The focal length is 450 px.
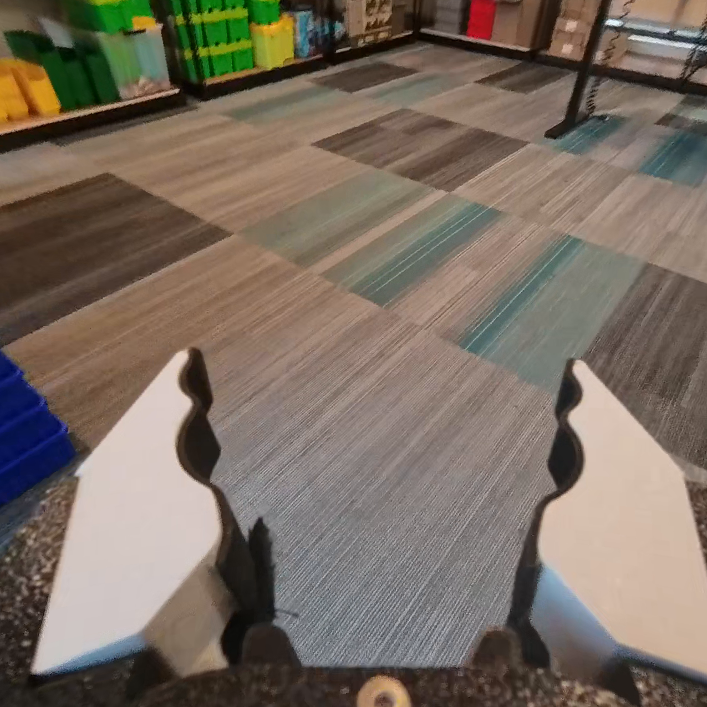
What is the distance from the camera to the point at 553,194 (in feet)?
7.17

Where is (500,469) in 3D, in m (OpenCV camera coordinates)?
(0.368, 0.292, 1.050)

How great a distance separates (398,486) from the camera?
3.364 feet

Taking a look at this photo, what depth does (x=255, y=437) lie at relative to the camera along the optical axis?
44.77 inches

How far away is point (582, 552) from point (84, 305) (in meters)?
1.75

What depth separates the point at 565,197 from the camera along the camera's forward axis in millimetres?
2170

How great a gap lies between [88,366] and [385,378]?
85.4 cm

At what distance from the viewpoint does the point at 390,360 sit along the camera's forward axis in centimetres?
134.3

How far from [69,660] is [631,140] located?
11.416ft

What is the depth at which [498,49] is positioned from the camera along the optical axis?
167.74 inches

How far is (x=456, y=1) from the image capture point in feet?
14.34

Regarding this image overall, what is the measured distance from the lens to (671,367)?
130.4cm

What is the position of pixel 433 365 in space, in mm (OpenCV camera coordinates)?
(249, 45, 1323)

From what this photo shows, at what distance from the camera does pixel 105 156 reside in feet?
8.14

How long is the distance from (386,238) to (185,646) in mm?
1887

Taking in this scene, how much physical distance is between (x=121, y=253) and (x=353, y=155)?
1.34m

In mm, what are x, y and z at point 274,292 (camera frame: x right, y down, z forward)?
(-262, -197, 1604)
